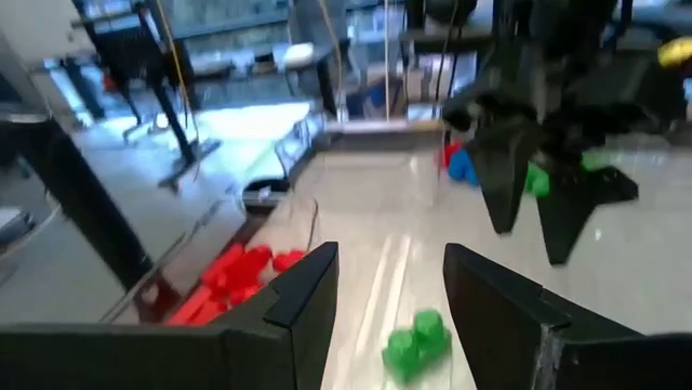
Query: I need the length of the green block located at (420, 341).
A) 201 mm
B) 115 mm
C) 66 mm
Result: C)
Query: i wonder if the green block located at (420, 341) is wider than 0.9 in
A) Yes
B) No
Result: A)
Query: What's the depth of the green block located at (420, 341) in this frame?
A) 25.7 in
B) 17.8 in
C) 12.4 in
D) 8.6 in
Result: C)
